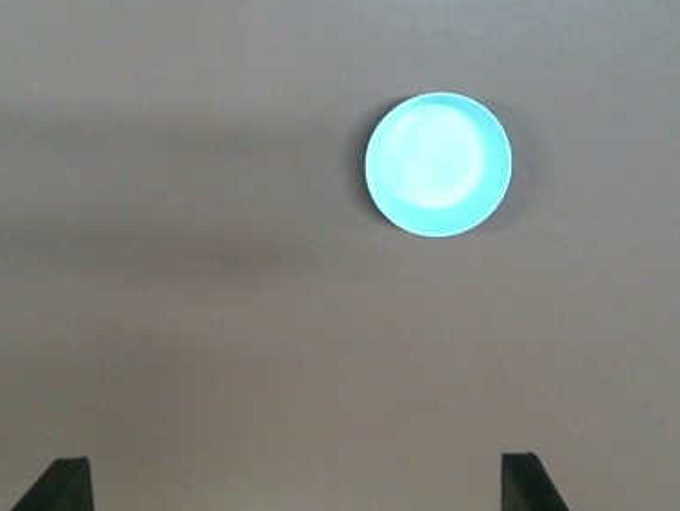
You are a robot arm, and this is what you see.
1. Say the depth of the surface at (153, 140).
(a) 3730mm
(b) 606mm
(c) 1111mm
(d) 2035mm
(b) 606mm
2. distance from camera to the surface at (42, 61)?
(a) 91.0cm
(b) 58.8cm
(b) 58.8cm
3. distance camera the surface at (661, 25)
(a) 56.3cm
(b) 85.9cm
(a) 56.3cm
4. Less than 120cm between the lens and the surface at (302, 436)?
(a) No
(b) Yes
(b) Yes
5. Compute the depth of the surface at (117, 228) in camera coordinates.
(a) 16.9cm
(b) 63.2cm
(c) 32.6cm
(b) 63.2cm
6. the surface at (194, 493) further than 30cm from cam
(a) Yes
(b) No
(a) Yes
